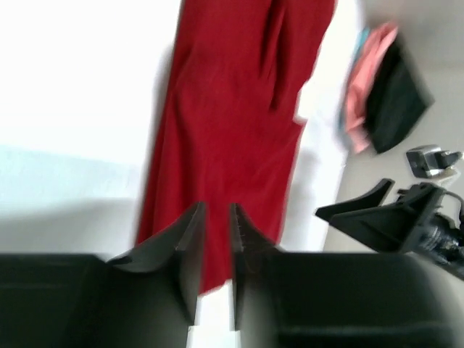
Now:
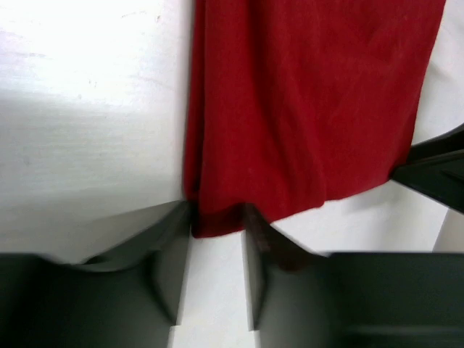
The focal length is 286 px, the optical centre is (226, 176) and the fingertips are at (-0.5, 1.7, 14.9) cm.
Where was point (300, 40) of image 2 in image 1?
[212, 184]
